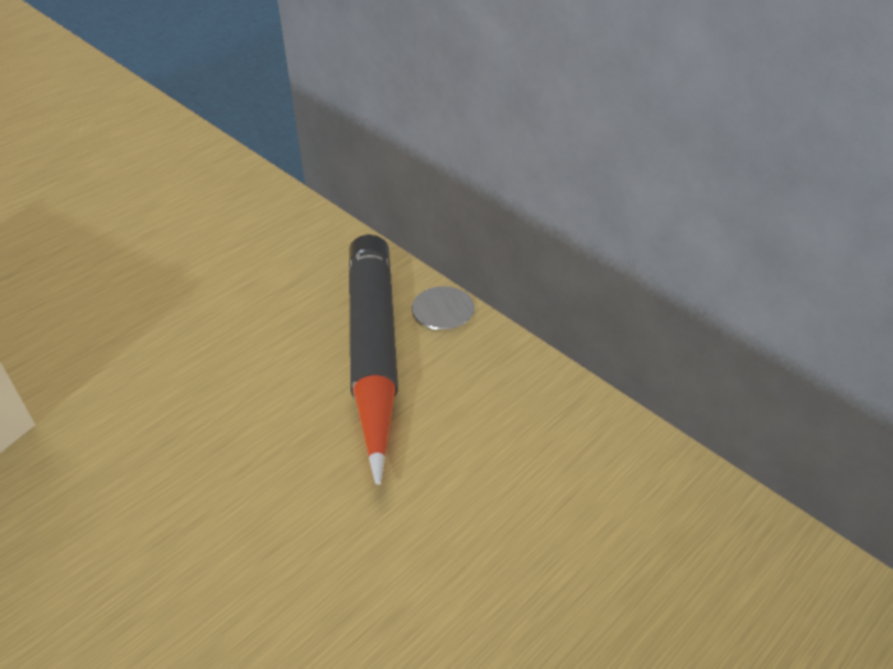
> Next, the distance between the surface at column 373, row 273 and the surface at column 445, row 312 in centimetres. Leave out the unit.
2.8
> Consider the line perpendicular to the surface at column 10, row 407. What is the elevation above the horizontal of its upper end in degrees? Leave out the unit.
0
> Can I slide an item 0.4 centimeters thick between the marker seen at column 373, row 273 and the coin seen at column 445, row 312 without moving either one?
yes
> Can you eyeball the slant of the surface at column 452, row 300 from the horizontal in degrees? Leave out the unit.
0
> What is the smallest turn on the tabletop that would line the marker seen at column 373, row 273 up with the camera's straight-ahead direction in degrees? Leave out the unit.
5
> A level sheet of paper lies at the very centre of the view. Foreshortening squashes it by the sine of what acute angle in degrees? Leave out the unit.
45
